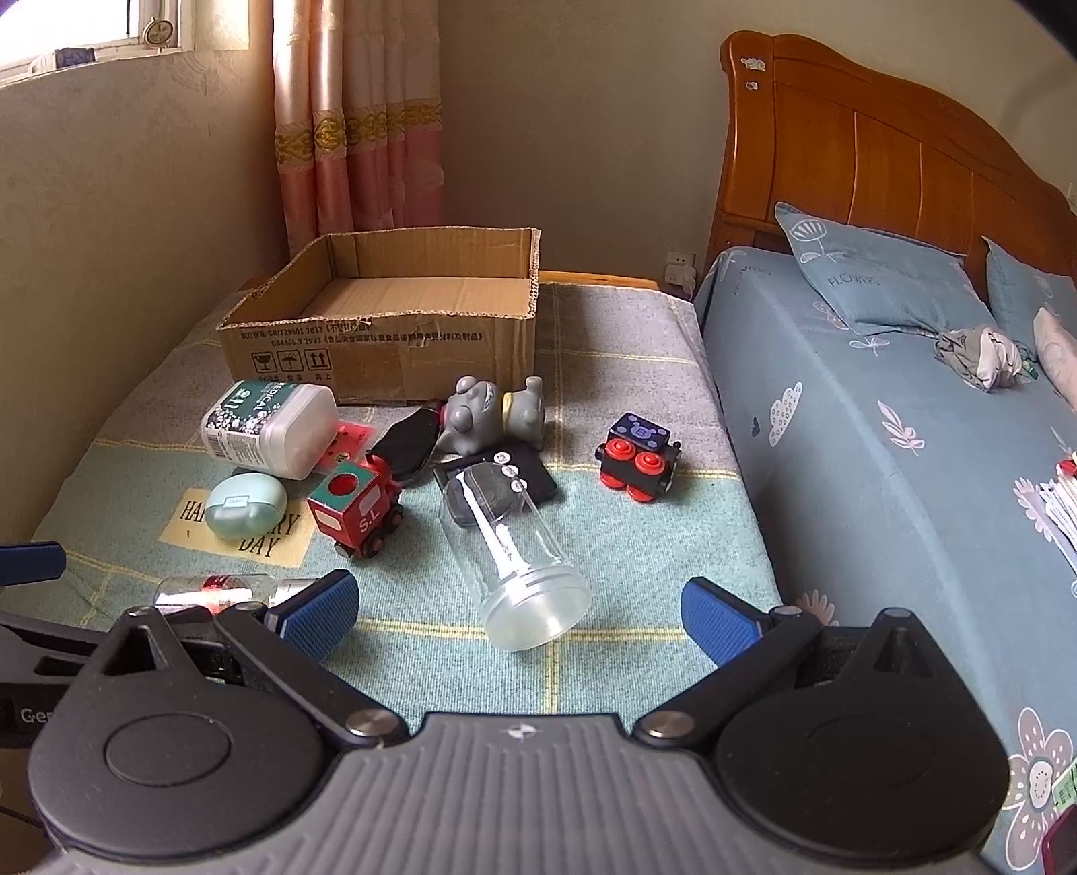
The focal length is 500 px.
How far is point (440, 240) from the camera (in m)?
0.526
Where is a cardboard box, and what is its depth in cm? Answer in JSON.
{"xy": [379, 347], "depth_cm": 34.9}
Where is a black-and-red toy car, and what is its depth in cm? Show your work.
Pixel: (637, 457)
Opposite edges: (604, 442), (672, 475)
Span in pixels = √((672 − 604)² + (475 − 442)²) = 76 px
True span ≈ 4.9 cm
Distance = focal length × true span ÷ span in pixels = 500 × 4.9 ÷ 76 = 32.2 cm
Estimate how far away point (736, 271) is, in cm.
102.7
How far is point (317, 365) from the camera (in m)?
0.359
